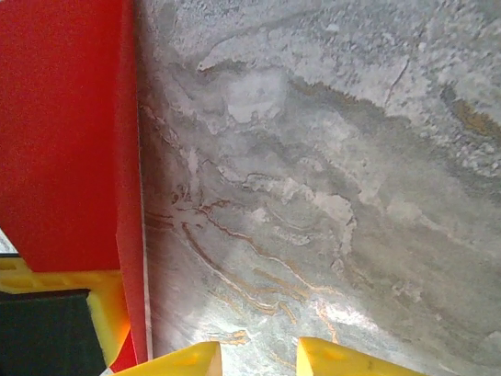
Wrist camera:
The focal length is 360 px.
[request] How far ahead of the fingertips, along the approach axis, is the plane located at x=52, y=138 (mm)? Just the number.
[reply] 72
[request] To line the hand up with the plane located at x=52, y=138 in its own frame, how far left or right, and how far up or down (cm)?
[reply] left: 8, up: 4
